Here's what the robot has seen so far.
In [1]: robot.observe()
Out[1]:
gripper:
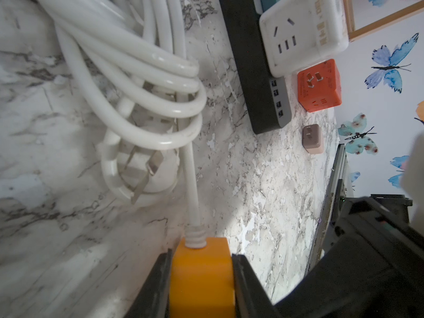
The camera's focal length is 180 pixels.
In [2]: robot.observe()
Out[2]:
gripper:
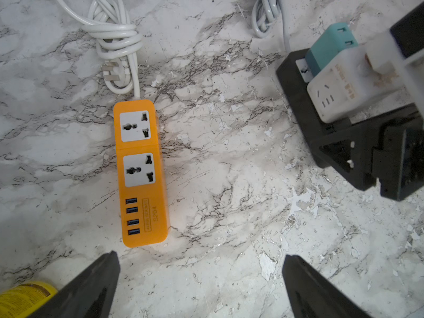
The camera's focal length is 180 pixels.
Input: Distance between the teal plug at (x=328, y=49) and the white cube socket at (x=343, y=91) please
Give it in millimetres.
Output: They're about 57 mm apart.
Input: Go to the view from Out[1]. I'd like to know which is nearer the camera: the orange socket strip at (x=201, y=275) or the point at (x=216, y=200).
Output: That's the orange socket strip at (x=201, y=275).
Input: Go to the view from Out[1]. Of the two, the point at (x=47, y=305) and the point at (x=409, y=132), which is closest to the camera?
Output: Should be the point at (x=47, y=305).
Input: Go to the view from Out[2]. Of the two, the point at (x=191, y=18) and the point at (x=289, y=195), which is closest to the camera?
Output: Should be the point at (x=289, y=195).
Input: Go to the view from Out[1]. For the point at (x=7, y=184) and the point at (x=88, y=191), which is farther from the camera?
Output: The point at (x=88, y=191).
